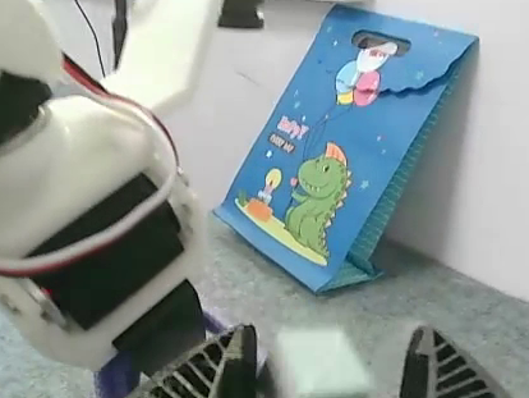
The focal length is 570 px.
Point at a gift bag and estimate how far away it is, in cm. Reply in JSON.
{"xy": [318, 183], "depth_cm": 56.7}
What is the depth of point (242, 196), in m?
0.628
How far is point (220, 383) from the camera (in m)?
0.112
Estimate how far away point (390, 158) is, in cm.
52.3
